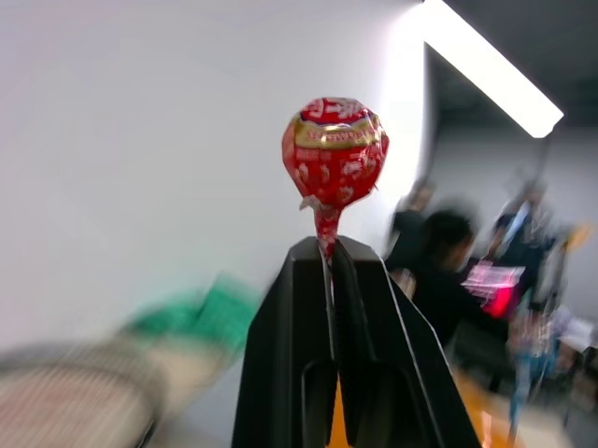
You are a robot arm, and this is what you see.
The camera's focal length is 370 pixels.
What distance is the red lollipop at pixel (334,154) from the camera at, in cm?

8.5 cm

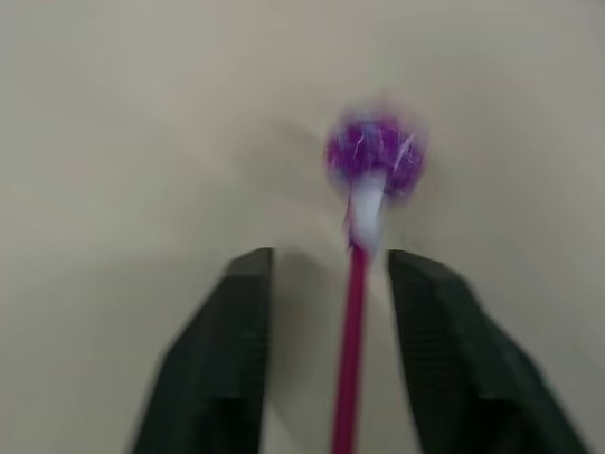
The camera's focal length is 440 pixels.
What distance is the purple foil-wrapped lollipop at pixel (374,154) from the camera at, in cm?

11.2 cm

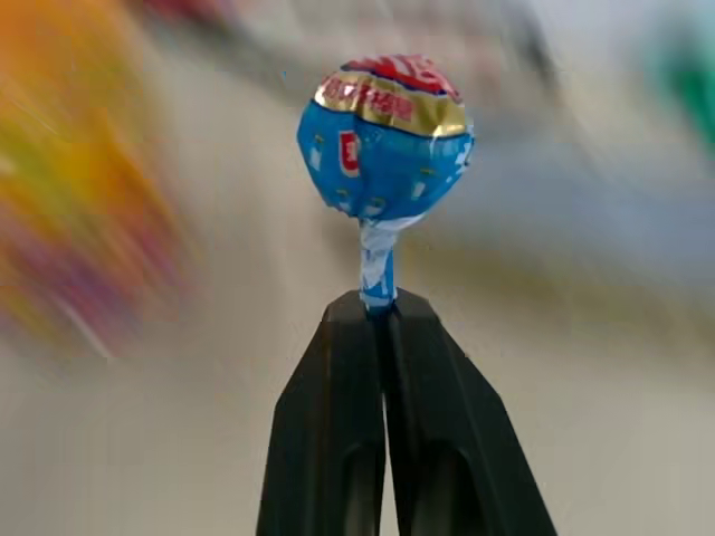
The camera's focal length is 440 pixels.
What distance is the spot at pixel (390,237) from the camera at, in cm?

8.4 cm

